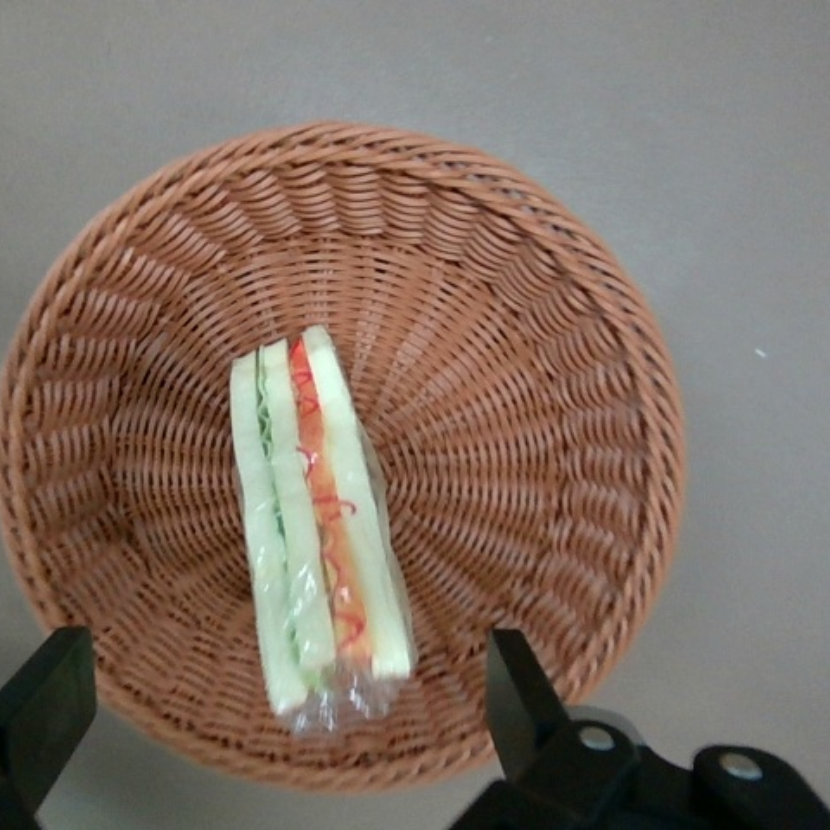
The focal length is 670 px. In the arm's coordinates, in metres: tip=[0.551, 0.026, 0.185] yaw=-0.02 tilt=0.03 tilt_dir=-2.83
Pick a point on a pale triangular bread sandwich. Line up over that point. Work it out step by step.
Pale triangular bread sandwich: pixel (315, 528)
Where the gripper would land: (317, 529)
Offset right in the image ≈ -0.001 m
Offset up in the image ≈ 0.000 m
Image right, in the arm's axes = (cos(yaw), sin(yaw)) = (cos(-0.02), sin(-0.02)) = (1.000, -0.020)
Image up, in the arm's axes = (-sin(yaw), cos(yaw)) = (0.020, 1.000)
Move = offset right * image right + offset up * image up = -0.001 * (1.000, -0.020) + 0.000 * (0.020, 1.000) = (-0.001, 0.000) m
New position = tip + move = (0.551, 0.026) + (-0.001, 0.000) = (0.550, 0.026) m
Length of the move = sqrt((-0.001)^2 + 0.000^2) = 0.001 m
Lined up to begin with (within 0.02 m)? 0.001 < 0.02, so yes
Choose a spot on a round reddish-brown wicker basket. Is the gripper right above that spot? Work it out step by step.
Round reddish-brown wicker basket: pixel (514, 346)
Where the gripper would land: (317, 529)
Offset right in the image ≈ 0.088 m
Offset up in the image ≈ 0.060 m
Image right, in the arm's axes = (cos(yaw), sin(yaw)) = (cos(-0.02), sin(-0.02)) = (1.000, -0.020)
Image up, in the arm's axes = (-sin(yaw), cos(yaw)) = (0.020, 1.000)
Move = offset right * image right + offset up * image up = 0.088 * (1.000, -0.020) + 0.060 * (0.020, 1.000) = (0.089, 0.058) m
New position = tip + move = (0.551, 0.026) + (0.089, 0.058) = (0.640, 0.084) m
Length of the move = sqrt(0.089^2 + 0.058^2) = 0.106 m
Lined up (within 0.02 m)? 0.106 >= 0.02, so no
